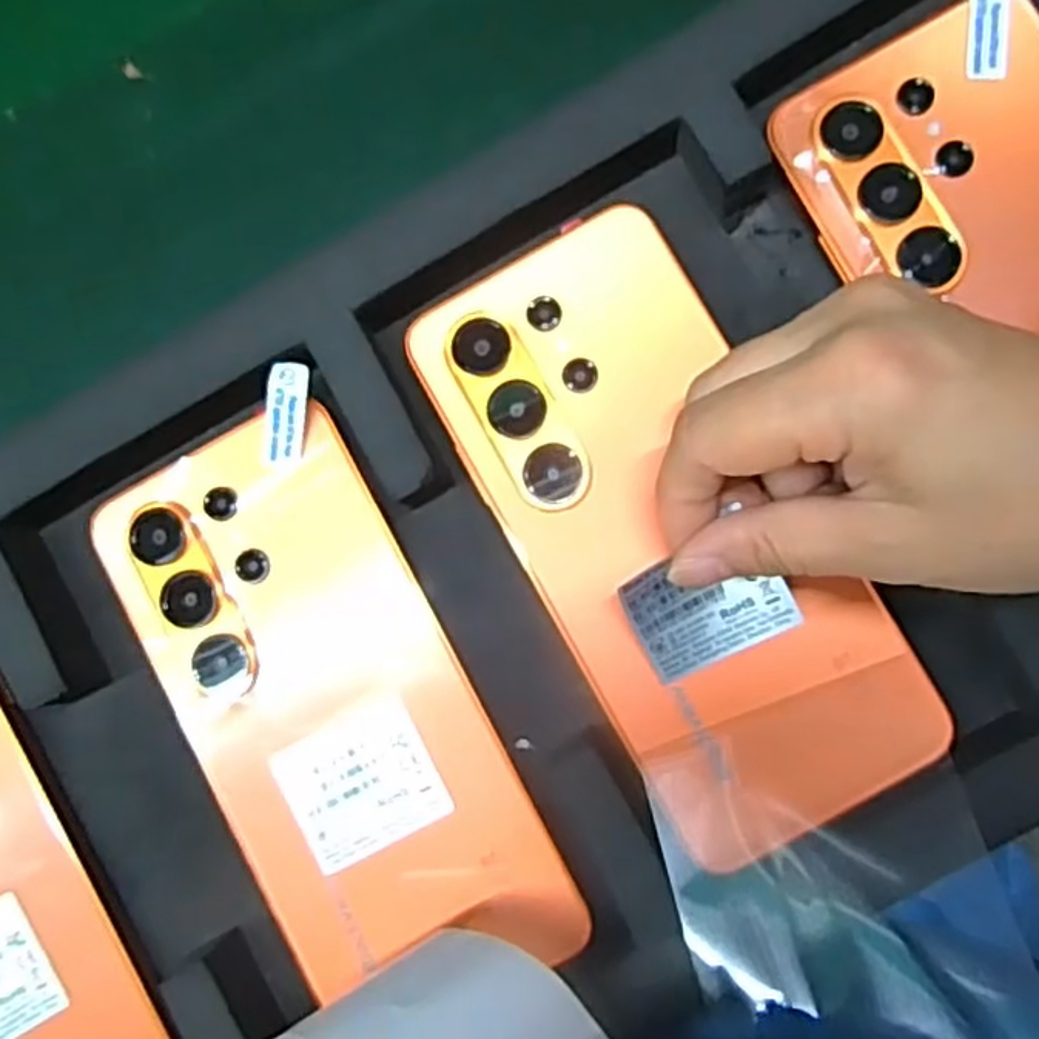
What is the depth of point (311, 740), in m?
0.251
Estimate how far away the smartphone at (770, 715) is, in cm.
24.6
